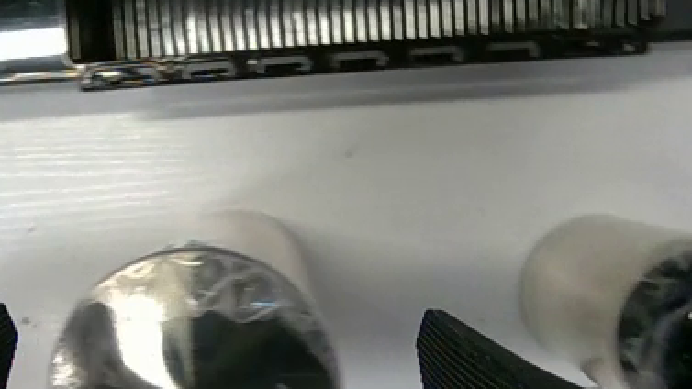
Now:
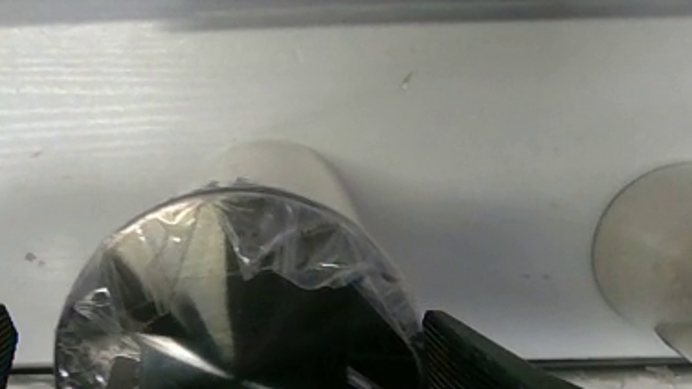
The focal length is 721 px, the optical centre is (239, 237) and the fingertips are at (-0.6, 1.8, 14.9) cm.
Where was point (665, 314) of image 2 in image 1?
[575, 344]
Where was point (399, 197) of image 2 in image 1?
[347, 255]
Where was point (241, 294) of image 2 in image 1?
[192, 329]
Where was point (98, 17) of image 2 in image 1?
[81, 111]
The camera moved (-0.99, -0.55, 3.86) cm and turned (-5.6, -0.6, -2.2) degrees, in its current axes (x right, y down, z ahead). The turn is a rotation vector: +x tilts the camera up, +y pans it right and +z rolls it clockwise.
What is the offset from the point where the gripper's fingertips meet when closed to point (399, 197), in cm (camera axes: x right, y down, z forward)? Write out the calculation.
In image 1: (347, 255)
Lens distortion: small
With the camera's turn undone = (347, 255) rotated by (5.6, 0.6, 2.2) degrees = (356, 189)
Parallax in x = 356 − 399 = -43 px
Pixels from centre = 356 − 239 = 117 px
Depth = (focal length × move right − pixels from centre × move ahead) ÷ parallax = (721 × (-0.99) − 117 × 3.86) ÷ (-43) = (-713.79 − 451.62) ÷ (-43) = -1165.41 ÷ (-43) = 27.1 cm
Right of the camera = (x − centre x) × depth ÷ focal length = (399 − 239) × 27.1 ÷ 721 = 6.0 cm
Down from the camera = (y − centre y) × depth ÷ focal length = (197 − 237) × 27.1 ÷ 721 = -1.5 cm
From the fingertips = (right, down, depth) − fingertips = (6.0, -1.5, 27.1) − (-0.6, 1.8, 14.9) = (6.6, -3.3, 12.2) cm
Is that point where the fingertips would close? no
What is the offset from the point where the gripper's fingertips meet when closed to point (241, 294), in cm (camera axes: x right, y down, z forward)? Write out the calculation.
In image 1: (192, 329)
Lens distortion: small
With the camera's turn undone = (192, 329) rotated by (5.6, 0.6, 2.2) degrees = (198, 256)
Parallax in x = 198 − 241 = -43 px
Pixels from centre = 198 − 239 = -41 px
Depth = (focal length × move right − pixels from centre × move ahead) ÷ parallax = (721 × (-0.99) − (-41) × 3.86) ÷ (-43) = (-713.79 − (-158.26)) ÷ (-43) = -555.53 ÷ (-43) = 12.9 cm
Right of the camera = (x − centre x) × depth ÷ focal length = (241 − 239) × 12.9 ÷ 721 = 0.0 cm
Down from the camera = (y − centre y) × depth ÷ focal length = (294 − 237) × 12.9 ÷ 721 = 1.0 cm
From the fingertips = (right, down, depth) − fingertips = (0.0, 1.0, 12.9) − (-0.6, 1.8, 14.9) = (0.6, -0.8, -2.0) cm
Is that point where the fingertips would close? no
